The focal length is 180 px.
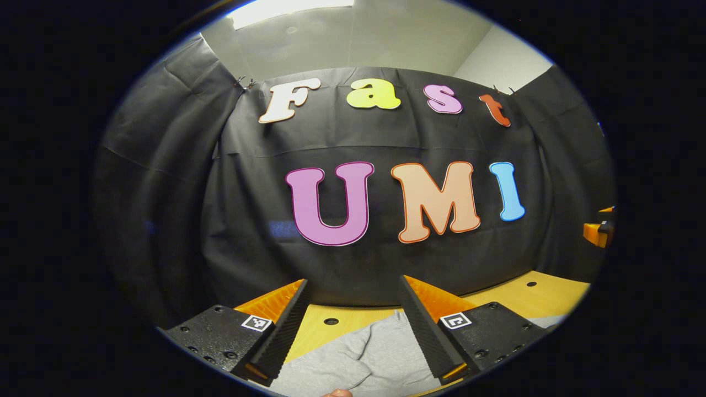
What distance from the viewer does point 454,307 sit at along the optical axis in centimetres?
7.7

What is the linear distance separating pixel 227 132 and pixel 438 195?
993 mm

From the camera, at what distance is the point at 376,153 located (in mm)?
616

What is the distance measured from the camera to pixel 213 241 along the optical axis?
0.547 m

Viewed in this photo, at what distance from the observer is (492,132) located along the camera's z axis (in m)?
0.625

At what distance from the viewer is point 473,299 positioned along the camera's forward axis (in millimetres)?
477

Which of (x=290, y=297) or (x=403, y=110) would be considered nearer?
(x=290, y=297)

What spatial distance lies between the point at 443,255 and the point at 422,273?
108mm

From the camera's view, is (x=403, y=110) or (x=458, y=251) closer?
(x=458, y=251)

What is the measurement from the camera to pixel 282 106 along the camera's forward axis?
709mm

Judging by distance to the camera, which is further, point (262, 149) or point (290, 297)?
point (262, 149)

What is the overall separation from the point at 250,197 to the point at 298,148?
29.6cm

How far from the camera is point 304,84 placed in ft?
2.428

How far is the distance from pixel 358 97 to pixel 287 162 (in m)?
0.472

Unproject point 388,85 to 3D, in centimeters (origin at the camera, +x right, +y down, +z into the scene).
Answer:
(17.8, -66.8, 70.2)

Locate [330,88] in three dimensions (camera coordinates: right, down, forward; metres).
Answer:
(-0.116, -0.654, 0.721)

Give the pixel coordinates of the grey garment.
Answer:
(369, 353)

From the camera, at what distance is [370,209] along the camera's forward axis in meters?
0.584

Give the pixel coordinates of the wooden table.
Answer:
(551, 298)
